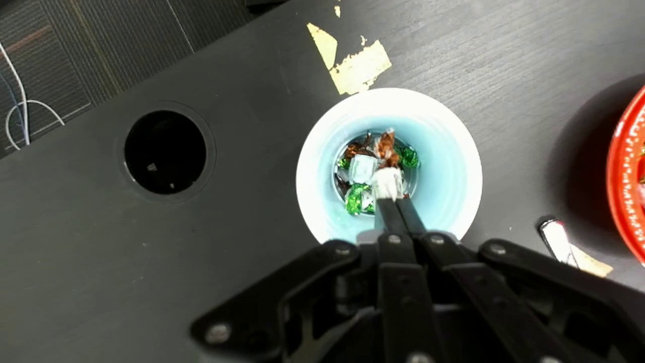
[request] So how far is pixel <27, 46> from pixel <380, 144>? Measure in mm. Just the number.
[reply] 1310
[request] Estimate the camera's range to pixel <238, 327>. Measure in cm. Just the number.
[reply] 8.7
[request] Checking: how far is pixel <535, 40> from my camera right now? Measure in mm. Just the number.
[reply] 298
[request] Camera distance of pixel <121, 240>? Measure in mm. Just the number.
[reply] 329
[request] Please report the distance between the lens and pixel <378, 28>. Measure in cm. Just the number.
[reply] 30.5
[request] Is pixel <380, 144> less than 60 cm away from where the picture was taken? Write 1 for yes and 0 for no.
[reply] 1
